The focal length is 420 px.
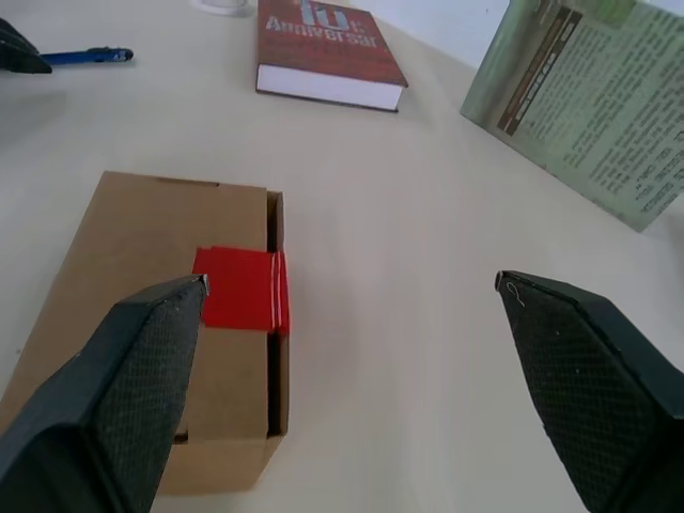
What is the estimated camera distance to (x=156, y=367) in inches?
2.84

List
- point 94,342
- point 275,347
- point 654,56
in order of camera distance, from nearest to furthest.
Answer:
point 94,342 → point 275,347 → point 654,56

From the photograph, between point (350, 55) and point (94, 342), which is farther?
point (350, 55)

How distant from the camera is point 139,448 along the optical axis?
0.07 metres

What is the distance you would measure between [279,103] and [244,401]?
0.37m

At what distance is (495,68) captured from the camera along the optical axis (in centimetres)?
49.5

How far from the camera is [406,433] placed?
221 millimetres

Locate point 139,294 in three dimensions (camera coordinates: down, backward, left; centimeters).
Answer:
(0.8, -8.2, 3.9)

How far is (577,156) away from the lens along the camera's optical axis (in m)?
0.46

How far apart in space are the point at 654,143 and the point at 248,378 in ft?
1.47

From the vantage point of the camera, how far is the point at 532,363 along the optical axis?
86 mm

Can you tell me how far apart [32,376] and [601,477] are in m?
0.17

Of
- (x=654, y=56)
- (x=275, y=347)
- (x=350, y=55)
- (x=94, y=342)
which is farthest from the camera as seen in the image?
(x=350, y=55)

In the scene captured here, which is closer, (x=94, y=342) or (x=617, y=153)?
(x=94, y=342)

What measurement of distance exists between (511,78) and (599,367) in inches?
19.77

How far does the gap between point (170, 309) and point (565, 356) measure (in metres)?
0.07

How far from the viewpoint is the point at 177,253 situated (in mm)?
208

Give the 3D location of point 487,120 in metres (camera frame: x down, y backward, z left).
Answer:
(-0.169, -0.520, -0.189)

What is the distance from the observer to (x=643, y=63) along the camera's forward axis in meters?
0.39

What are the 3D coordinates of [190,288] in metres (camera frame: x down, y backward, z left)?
(0.007, -0.092, 0.032)

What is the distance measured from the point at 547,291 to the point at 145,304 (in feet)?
0.25

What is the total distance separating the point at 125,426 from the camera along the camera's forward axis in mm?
61

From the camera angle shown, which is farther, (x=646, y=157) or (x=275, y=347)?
(x=646, y=157)
